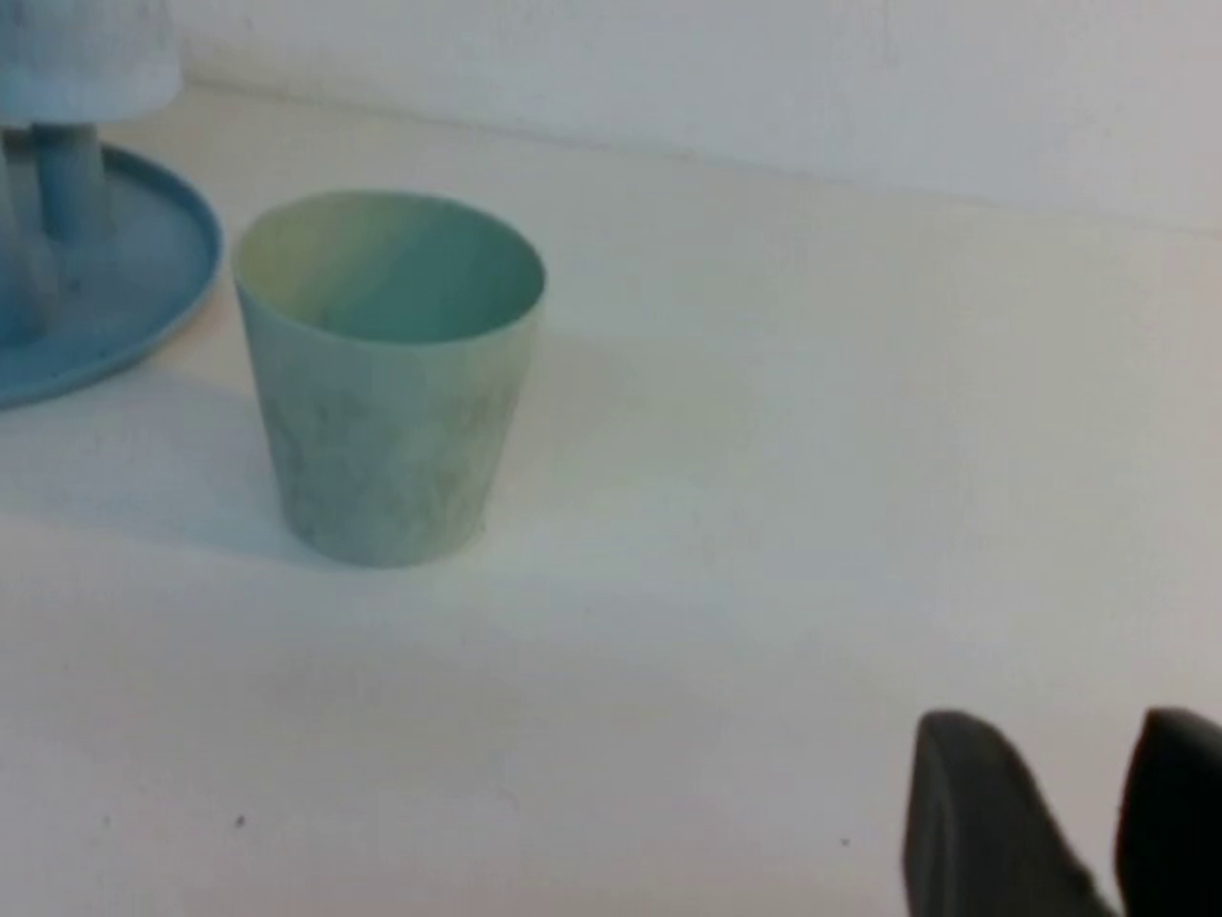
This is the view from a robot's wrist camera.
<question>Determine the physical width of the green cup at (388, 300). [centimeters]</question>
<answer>7</answer>
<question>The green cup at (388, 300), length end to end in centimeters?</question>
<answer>10</answer>
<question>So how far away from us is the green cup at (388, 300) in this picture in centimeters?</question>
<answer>34</answer>
